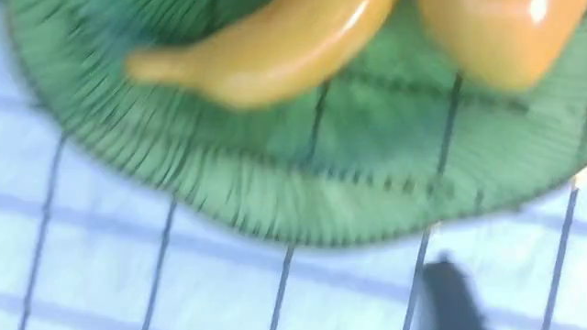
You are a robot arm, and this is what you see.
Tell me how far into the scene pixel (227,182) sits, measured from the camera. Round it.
31 centimeters
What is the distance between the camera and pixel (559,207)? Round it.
32 centimeters
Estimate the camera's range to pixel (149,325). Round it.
34 centimeters
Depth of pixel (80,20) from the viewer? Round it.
33 centimeters
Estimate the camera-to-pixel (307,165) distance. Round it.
32 centimeters
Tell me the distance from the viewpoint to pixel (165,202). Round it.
34 centimeters
